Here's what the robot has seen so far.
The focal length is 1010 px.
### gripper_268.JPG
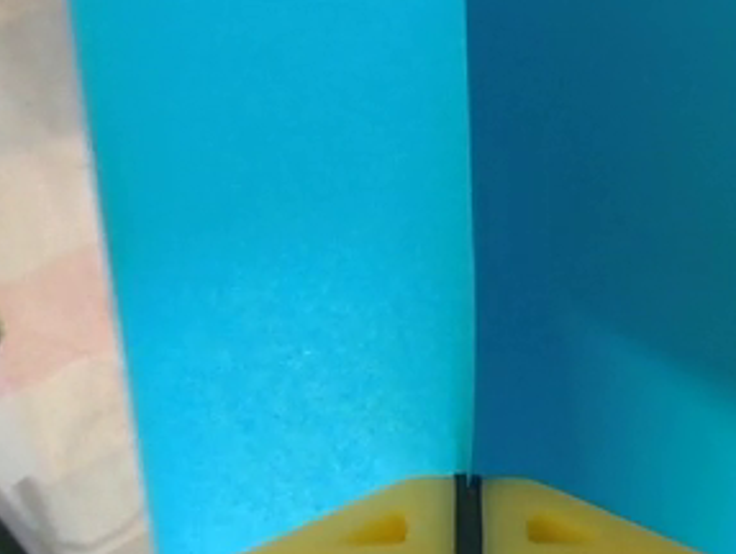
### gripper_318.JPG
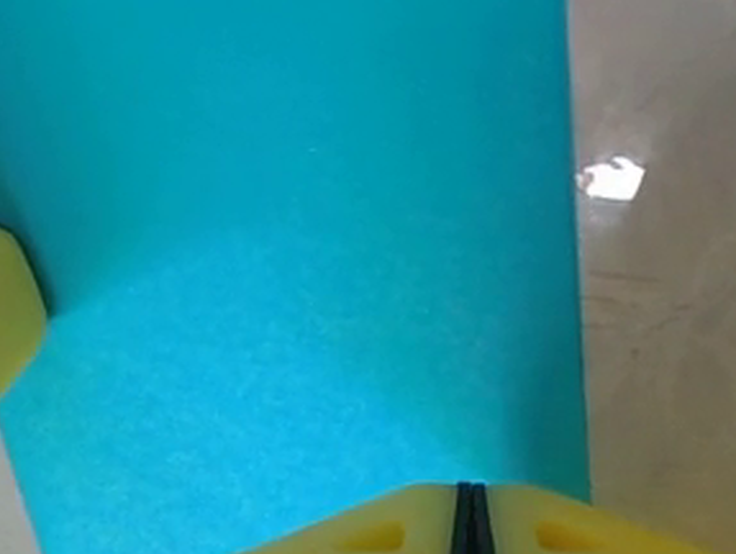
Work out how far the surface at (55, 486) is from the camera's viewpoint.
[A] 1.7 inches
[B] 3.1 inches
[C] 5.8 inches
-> [C]
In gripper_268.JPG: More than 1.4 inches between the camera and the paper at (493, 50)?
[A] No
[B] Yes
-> [B]
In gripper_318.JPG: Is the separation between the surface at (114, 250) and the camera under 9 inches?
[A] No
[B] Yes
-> [B]
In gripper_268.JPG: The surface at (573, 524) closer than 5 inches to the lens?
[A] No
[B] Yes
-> [B]
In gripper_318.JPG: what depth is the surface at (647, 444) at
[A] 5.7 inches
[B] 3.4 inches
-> [B]
